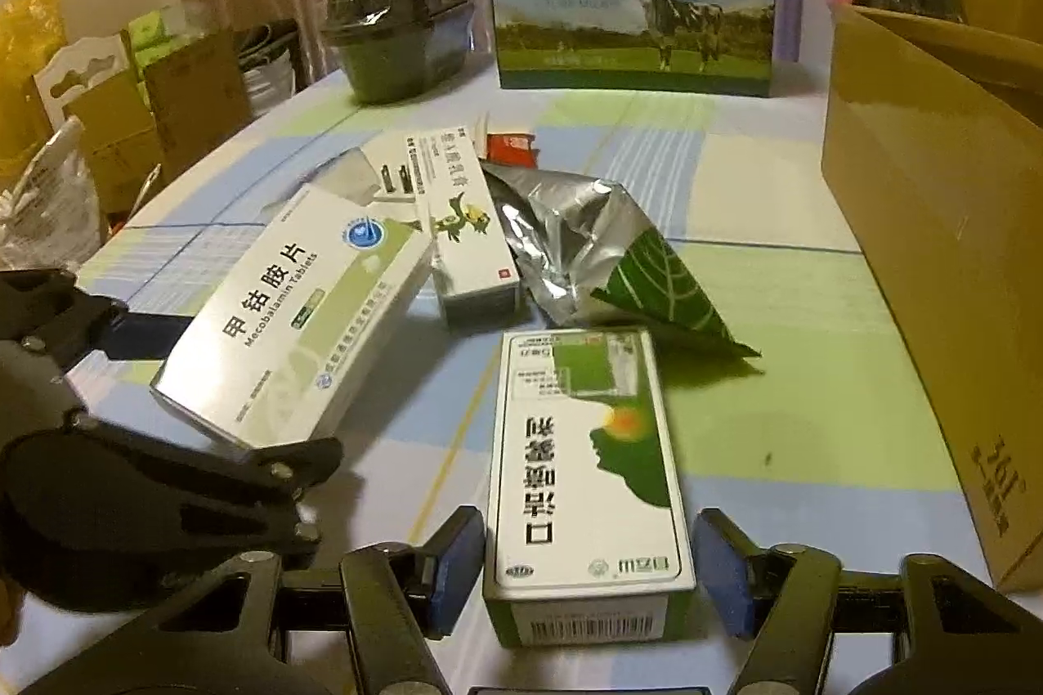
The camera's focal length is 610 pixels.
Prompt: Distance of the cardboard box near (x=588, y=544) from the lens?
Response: approximately 148 mm

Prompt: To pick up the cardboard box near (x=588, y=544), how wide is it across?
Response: approximately 49 mm

